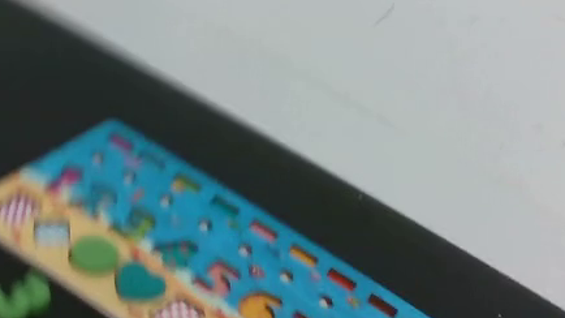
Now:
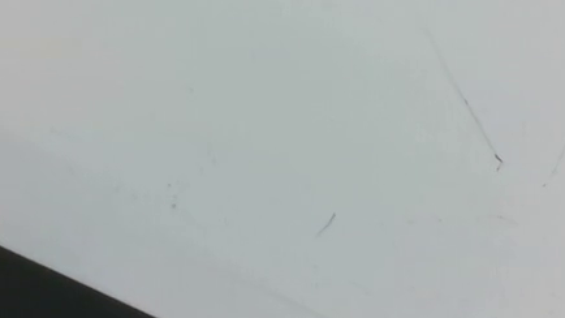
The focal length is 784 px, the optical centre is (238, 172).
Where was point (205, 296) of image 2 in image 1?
[250, 76]
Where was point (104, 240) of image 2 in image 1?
[156, 8]
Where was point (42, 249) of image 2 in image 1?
[91, 11]
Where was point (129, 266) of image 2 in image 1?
[178, 38]
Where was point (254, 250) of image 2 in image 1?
[308, 35]
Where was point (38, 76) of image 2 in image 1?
out of view
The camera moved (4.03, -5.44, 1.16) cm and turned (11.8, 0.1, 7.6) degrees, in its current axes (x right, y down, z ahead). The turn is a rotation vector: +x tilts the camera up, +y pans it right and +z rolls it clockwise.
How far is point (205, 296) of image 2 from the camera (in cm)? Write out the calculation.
In image 1: (250, 76)
Lens distortion: small
Without the rotation = (250, 76) rotated by (-11.8, -0.1, -7.6) degrees = (247, 237)
Parallax in y = 237 − 296 = -59 px
Pixels from centre = 237 − 172 = 65 px
Depth = (focal length × move down − pixels from centre × move ahead) / parallax = (784 × (-5.44) − 65 × 1.16) / (-59) = (-4264.96 − 75.4) / (-59) = -4340.36 / (-59) = 73.6 cm
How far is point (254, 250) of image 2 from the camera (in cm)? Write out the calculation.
In image 1: (308, 35)
Lens distortion: small
Without the rotation = (308, 35) rotated by (-11.8, -0.1, -7.6) degrees = (298, 190)
Parallax in y = 190 − 250 = -60 px
Pixels from centre = 190 − 172 = 18 px
Depth = (focal length × move down − pixels from centre × move ahead) / parallax = (784 × (-5.44) − 18 × 1.16) / (-60) = (-4264.96 − 20.88) / (-60) = -4285.84 / (-60) = 71.4 cm
